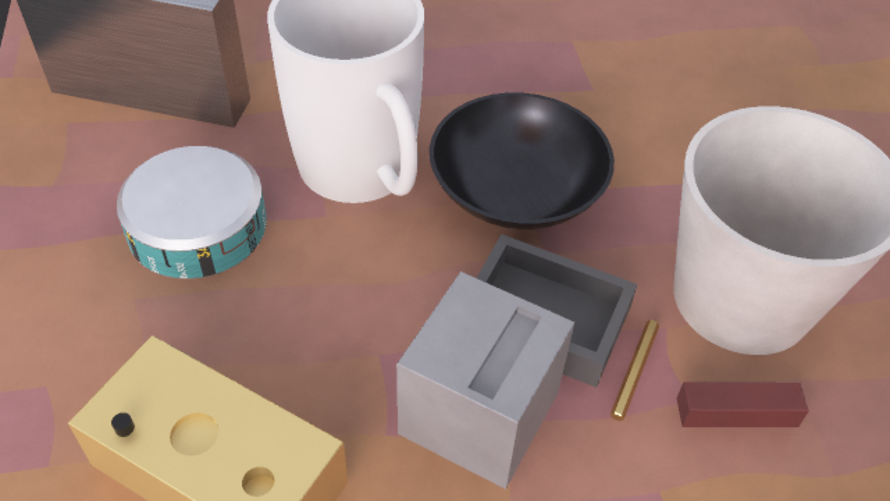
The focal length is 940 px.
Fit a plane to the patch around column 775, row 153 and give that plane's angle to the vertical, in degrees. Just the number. 9
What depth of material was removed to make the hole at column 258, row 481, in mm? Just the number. 9
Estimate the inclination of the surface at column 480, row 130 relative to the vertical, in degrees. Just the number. 42
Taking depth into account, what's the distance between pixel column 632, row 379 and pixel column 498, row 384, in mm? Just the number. 105
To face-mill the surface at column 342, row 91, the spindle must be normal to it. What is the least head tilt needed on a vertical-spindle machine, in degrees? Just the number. 89
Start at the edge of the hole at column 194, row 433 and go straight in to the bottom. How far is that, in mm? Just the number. 4
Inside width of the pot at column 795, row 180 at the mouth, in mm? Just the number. 106
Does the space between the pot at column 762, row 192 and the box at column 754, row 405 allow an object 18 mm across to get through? yes
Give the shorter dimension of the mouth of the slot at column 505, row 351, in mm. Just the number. 13
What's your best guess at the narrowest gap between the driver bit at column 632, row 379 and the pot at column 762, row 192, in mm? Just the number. 18
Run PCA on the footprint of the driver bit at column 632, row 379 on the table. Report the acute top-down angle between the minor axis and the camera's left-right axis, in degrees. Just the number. 23
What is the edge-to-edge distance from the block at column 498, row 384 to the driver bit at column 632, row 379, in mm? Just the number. 30
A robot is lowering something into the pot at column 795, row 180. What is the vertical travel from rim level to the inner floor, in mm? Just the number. 96
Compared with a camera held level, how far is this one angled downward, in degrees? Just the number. 50
